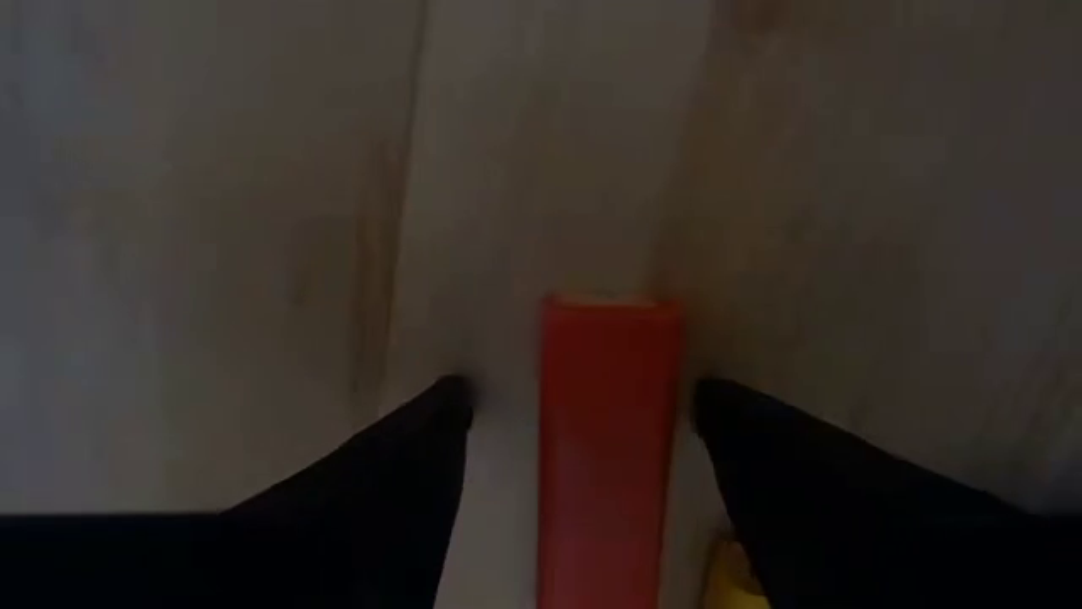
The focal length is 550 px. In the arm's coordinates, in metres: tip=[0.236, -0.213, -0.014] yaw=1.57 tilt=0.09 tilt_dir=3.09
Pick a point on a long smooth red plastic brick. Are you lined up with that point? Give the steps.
Long smooth red plastic brick: pixel (611, 444)
Spot straight below the gripper: (595, 405)
Offset right in the image ≈ 0.001 m
Offset up in the image ≈ 0.004 m
Image right, in the arm's axes = (cos(yaw), sin(yaw)) = (cos(1.57), sin(1.57)) = (0.001, 1.000)
Image up, in the arm's axes = (-sin(yaw), cos(yaw)) = (-1.000, 0.001)
Move = offset right * image right + offset up * image up = 0.001 * (0.001, 1.000) + 0.004 * (-1.000, 0.001) = (-0.004, 0.001) m
New position = tip + move = (0.236, -0.213) + (-0.004, 0.001) = (0.232, -0.212) m
Distance to move = sqrt((-0.004)^2 + 0.001^2) = 0.004 m
Lined up (within 0.02 m)? 0.004 < 0.02, so yes
